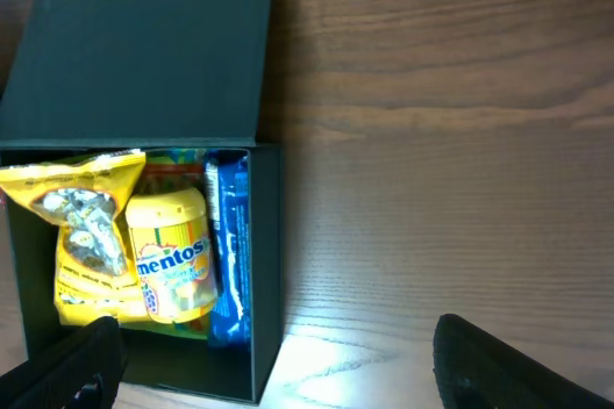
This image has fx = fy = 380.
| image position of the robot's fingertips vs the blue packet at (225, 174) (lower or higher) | lower |
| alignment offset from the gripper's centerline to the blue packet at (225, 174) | left 0.035 meters; down 0.020 meters |
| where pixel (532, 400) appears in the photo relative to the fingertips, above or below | below |
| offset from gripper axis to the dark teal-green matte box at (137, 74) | left 0.094 meters; up 0.047 meters |
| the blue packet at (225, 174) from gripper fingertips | 0.188 meters |
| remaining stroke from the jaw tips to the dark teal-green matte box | 0.201 meters |
